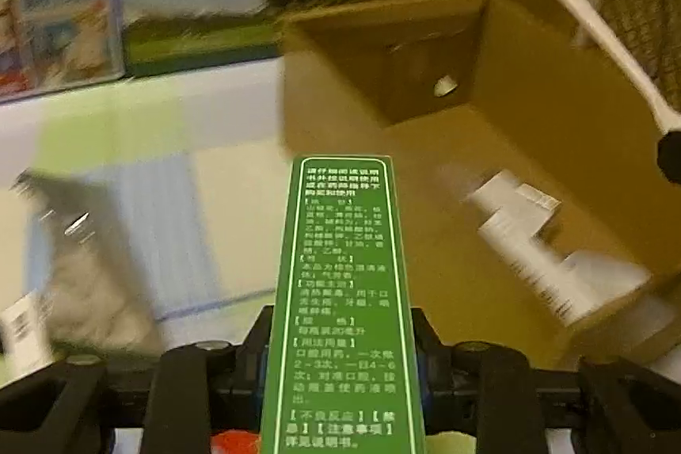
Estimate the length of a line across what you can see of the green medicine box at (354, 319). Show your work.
Real size ≈ 2.9 cm
Opposite edges: (272, 319), (411, 319)
Size in pixels = 411 − 272 = 139 px
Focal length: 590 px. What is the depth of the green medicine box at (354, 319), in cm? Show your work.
Distance from the camera = focal length × real size ÷ size in pixels = 590 × 2.9 ÷ 139 = 12.3 cm
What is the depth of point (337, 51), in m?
0.495
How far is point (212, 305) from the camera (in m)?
0.396
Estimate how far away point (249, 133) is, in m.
0.554
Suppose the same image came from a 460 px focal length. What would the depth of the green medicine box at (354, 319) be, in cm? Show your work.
Distance from the camera = focal length × real size ÷ size in pixels = 460 × 2.9 ÷ 139 = 9.6 cm
